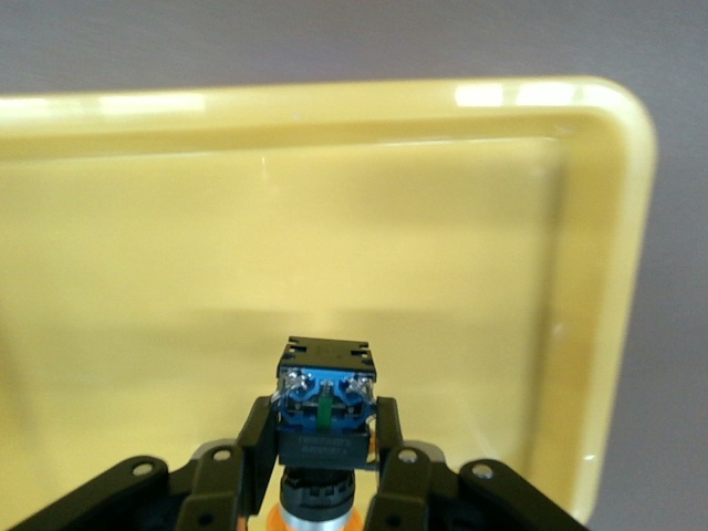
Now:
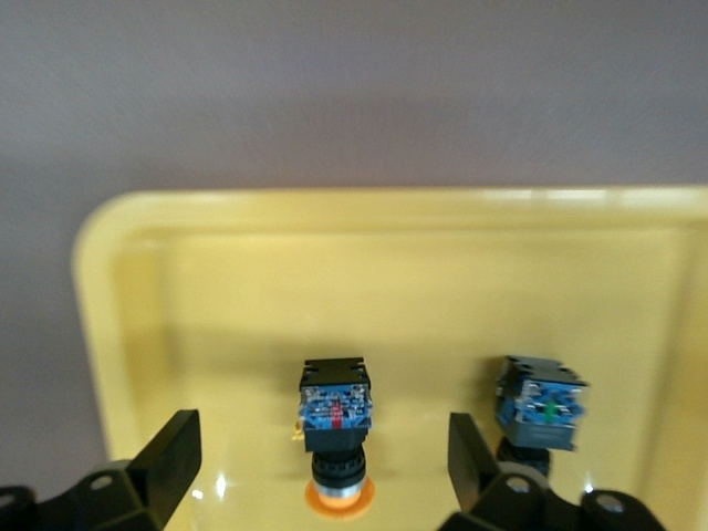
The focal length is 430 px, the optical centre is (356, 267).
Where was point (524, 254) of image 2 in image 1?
[367, 173]
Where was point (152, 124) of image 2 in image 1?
out of view
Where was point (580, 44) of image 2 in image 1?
out of view
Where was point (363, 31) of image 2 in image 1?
out of view
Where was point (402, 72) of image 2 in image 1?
out of view
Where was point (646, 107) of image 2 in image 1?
out of view
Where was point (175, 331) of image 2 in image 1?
out of view
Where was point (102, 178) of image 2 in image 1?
out of view
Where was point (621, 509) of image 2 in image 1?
on the gripper
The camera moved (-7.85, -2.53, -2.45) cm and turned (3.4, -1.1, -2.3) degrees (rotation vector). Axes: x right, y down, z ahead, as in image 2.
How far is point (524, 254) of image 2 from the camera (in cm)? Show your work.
Same point in image 1: (367, 173)
Lens distortion: small
With the camera's turn undone = (367, 173) rotated by (-3.4, 1.1, 2.3) degrees = (378, 200)
Shift in x = 378 - 524 = -146 px
Pixels from centre = 378 - 356 = 22 px
Depth = (focal length * move right - pixels from centre * move ahead) / shift = (430 * (-7.85) - 22 * (-2.45)) / (-146) = (-3375.5 - (-53.9)) / (-146) = -3321.6 / (-146) = 22.8 cm
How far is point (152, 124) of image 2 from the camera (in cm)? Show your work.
Same point in image 1: out of view, so can't triangulate
Depth by eye ≈ 19.9 cm
